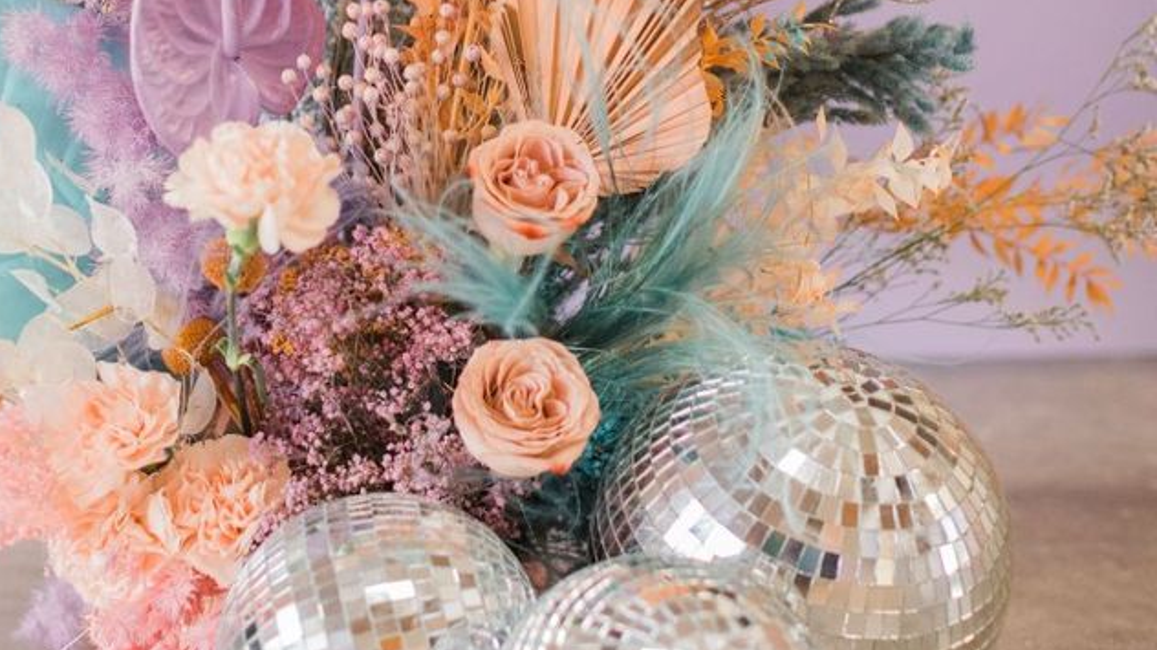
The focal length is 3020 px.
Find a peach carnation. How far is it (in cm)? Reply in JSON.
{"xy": [259, 182], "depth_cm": 128.3}
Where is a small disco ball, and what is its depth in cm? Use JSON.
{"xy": [830, 524], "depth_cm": 135.8}
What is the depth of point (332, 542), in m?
1.343
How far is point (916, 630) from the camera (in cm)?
135.7
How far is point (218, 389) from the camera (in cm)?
144.8
